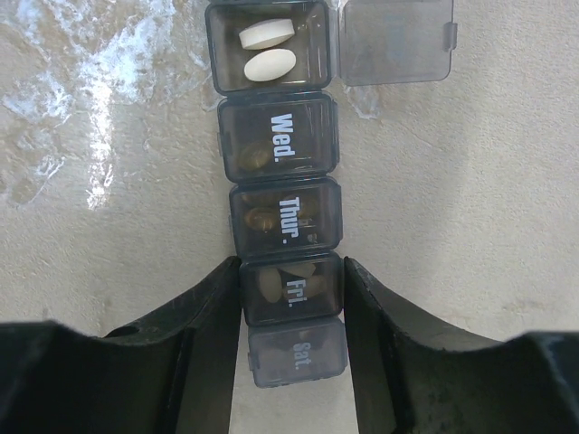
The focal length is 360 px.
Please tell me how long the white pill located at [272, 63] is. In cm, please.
1.7 centimetres
